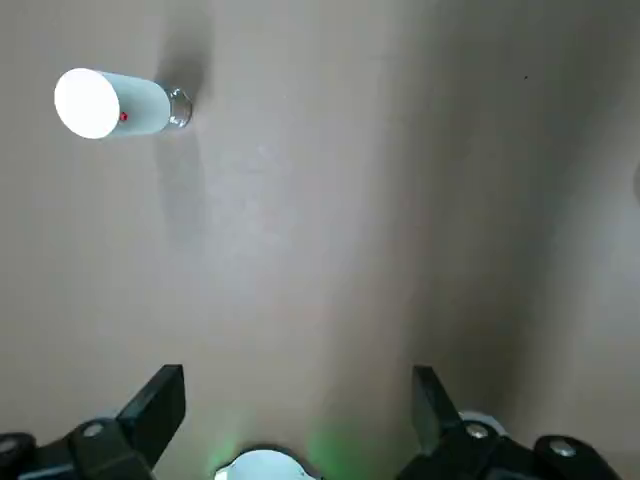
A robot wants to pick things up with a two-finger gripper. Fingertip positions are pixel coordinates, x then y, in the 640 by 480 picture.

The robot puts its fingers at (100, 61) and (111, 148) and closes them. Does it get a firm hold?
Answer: Yes

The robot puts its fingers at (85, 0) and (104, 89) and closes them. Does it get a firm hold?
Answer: No

